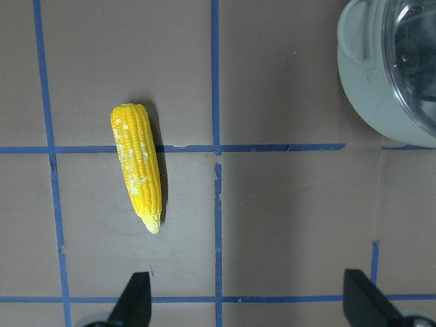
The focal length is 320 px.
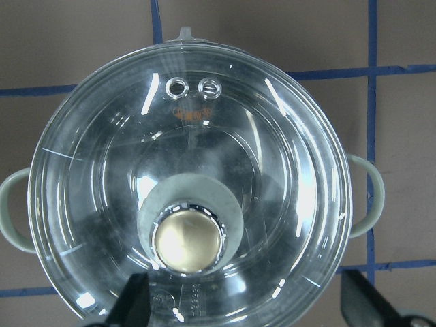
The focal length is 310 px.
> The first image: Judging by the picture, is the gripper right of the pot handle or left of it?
Left.
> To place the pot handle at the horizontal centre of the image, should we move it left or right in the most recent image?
Right.
